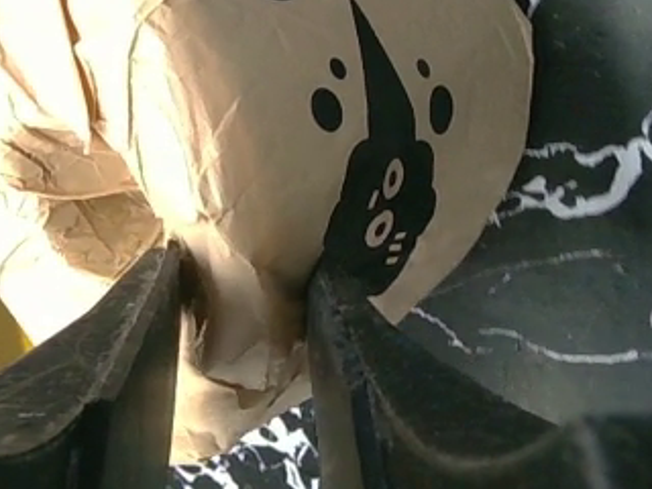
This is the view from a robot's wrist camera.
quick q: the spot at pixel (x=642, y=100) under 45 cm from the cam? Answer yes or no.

Yes.

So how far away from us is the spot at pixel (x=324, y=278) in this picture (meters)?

0.132 m.

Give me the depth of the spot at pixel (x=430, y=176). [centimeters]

16.7 cm.

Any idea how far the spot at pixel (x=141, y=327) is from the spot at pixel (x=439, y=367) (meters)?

0.038 m.

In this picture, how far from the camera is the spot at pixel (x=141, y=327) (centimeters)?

10.4 cm.

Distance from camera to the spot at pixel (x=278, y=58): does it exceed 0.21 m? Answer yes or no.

No.

